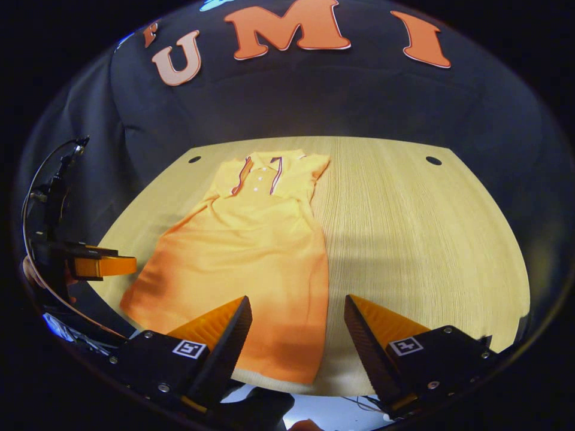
Query: Which one is more in the foreground, the spot at 200,86 or the spot at 426,100?
Result: the spot at 426,100
Query: The spot at 200,86 to the spot at 287,134, how far (cm)?
Result: around 41.1cm
Query: Which one is closer up, the spot at 230,207 or the spot at 209,336?
Result: the spot at 209,336
Query: depth of the spot at 287,134
(in cm)
Result: around 66.3cm
Query: How far from the camera would you say the spot at 181,316 is (cm)?
Result: around 21.2cm
Query: If I'm looking through this camera, how far away is the spot at 153,201 (cm)?
Result: around 47.5cm
